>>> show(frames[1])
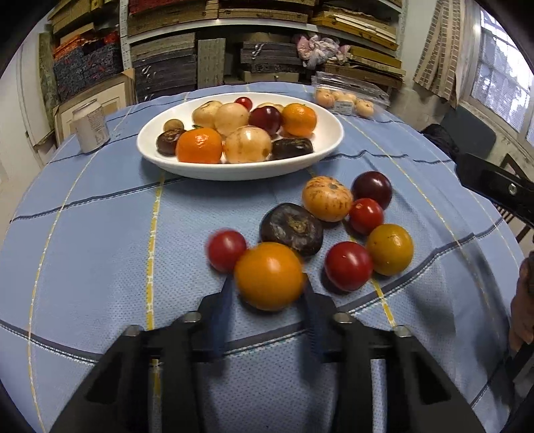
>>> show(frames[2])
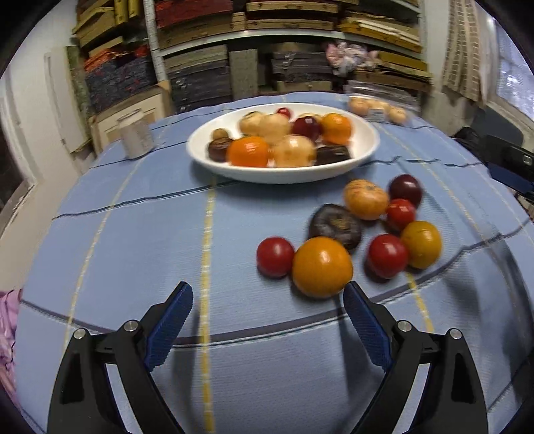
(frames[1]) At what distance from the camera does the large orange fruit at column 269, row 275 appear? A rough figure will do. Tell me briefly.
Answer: 98 millimeters from the camera.
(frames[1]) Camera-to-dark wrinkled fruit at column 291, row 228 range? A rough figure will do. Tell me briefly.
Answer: 133 millimeters from the camera.
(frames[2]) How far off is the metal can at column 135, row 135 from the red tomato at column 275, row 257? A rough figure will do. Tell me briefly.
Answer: ~351 millimeters
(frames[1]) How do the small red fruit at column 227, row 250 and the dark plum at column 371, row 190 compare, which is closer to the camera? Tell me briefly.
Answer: The small red fruit sits closer.
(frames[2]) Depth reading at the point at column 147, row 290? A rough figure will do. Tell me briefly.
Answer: 143 millimeters.
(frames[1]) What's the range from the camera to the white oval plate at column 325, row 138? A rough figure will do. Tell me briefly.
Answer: I'd estimate 230 millimeters.
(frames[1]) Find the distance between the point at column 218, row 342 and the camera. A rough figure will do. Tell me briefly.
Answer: The depth is 69 millimeters.
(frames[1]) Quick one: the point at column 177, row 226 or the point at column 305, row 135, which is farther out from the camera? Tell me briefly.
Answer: The point at column 305, row 135 is more distant.
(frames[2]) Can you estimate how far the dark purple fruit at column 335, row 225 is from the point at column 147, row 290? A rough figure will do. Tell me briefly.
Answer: Close to 159 millimeters.
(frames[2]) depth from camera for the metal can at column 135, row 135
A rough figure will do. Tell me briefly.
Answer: 293 millimeters.
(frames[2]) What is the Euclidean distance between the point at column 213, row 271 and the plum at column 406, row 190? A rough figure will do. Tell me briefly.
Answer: About 184 millimeters apart.
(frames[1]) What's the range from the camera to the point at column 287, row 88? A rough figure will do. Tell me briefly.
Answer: Maybe 458 millimeters.
